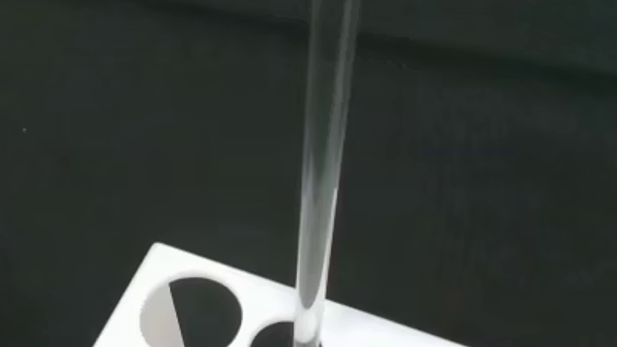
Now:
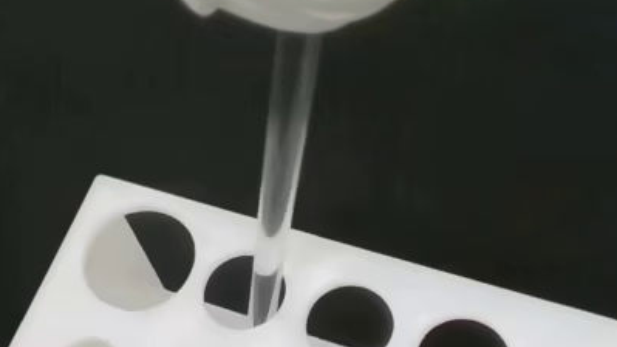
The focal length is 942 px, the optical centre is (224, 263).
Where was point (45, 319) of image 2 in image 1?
out of view
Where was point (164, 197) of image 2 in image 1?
[213, 266]
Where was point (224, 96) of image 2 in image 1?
[248, 193]
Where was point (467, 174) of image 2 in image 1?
[466, 277]
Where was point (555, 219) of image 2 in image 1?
[545, 322]
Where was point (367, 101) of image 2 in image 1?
[377, 207]
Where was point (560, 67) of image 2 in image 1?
[549, 190]
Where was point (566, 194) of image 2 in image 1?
[555, 301]
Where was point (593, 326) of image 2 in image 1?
out of view
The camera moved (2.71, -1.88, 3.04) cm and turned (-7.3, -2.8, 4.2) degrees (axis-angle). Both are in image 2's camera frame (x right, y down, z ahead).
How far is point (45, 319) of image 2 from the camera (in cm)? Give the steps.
Same point in image 1: out of view, so can't triangulate
Estimated depth: about 25.5 cm
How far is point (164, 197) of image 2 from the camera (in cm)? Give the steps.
Same point in image 1: (213, 266)
Lens distortion: small
With the camera's turn undone = (213, 266) rotated by (7.3, 2.8, -4.2) degrees = (255, 145)
Disparity in x = 255 - 164 = 91 px
Pixels from centre = 255 - 224 = 31 px
Depth = (focal length * move right - pixels from centre * move ahead) / disparity = (942 * 2.71 - 31 * 3.04) / 91 = (2552.82 - 94.24) / 91 = 2458.58 / 91 = 27.0 cm
